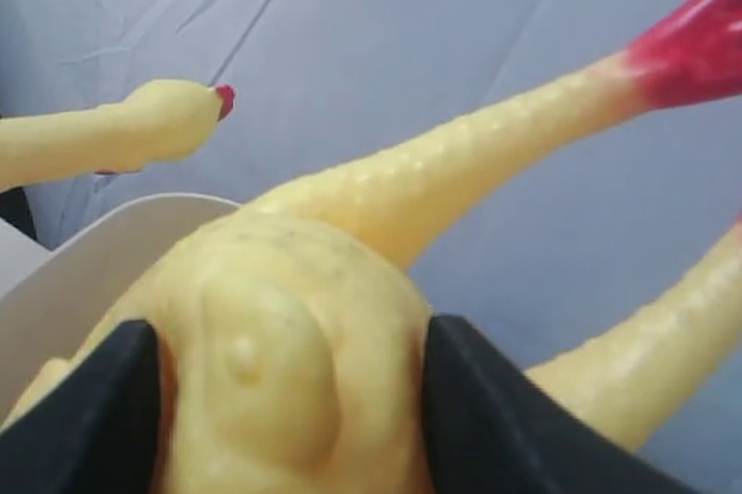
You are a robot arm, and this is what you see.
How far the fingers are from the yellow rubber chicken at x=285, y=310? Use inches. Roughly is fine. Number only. 1
